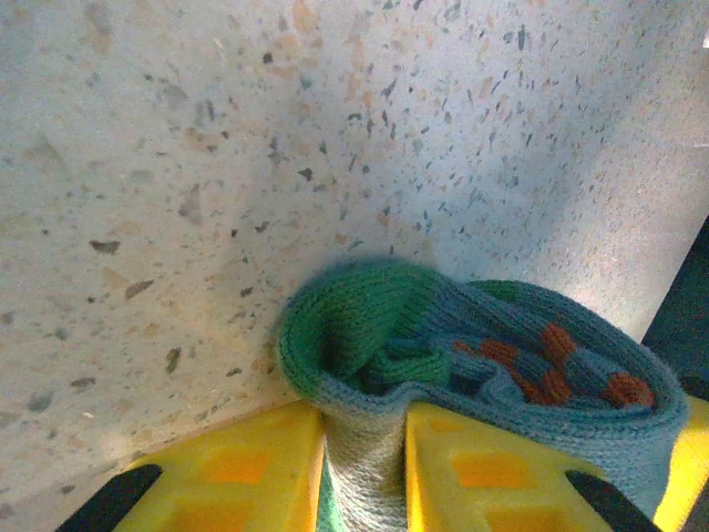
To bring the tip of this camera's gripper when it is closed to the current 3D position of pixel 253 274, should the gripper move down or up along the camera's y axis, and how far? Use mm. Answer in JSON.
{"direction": "up", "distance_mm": 33}

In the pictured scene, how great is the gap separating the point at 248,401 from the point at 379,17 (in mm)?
71

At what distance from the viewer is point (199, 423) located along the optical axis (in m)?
0.08

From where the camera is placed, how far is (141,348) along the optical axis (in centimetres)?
6.2

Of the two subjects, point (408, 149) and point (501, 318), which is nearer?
point (408, 149)

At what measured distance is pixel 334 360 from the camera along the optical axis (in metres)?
0.09

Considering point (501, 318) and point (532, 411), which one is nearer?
point (532, 411)

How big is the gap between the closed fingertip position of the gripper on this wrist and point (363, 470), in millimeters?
13

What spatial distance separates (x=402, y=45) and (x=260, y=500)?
0.07 m

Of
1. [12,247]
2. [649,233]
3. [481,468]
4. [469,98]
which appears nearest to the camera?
[12,247]

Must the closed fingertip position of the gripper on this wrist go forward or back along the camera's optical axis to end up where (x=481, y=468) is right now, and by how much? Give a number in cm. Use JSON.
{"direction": "back", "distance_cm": 2.7}

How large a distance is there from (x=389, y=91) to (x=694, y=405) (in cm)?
12.4

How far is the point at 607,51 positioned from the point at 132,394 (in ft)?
0.51

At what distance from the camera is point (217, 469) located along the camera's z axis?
6.5 centimetres

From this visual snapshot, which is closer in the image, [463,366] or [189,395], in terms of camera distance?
[189,395]

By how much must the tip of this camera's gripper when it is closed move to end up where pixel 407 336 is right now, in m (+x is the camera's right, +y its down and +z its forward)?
(0.011, -0.018, 0.009)

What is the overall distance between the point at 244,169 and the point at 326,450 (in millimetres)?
58

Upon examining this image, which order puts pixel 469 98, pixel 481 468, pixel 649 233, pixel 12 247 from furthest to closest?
pixel 649 233 → pixel 469 98 → pixel 481 468 → pixel 12 247

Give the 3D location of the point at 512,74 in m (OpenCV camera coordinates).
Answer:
(0.037, -0.044, 0.099)

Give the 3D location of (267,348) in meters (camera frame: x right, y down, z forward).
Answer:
(-0.016, 0.015, 0.080)

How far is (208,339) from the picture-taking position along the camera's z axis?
0.07 meters

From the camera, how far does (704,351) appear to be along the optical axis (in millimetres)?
576

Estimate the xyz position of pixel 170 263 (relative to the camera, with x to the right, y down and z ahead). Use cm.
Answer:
(-2.6, 0.0, 5.9)

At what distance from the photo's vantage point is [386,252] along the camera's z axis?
0.09 m

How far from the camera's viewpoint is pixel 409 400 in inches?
3.19

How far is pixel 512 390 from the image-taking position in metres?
0.09
